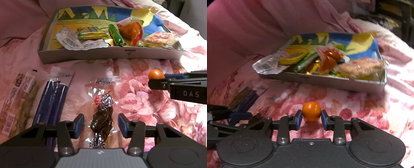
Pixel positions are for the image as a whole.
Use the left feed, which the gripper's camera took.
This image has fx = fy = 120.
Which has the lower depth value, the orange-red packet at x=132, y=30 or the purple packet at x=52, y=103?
The purple packet is closer.
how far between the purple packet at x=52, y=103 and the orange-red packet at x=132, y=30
Somewhere around 231 mm.
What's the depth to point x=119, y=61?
I'd estimate 246 mm.
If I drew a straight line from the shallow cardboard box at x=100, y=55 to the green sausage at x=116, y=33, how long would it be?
I get 65 mm.
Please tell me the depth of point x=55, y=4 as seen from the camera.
Looks like 373 mm.
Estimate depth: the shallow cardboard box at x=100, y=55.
Close to 229 mm.
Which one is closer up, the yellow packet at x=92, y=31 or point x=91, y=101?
Point x=91, y=101 is in front.
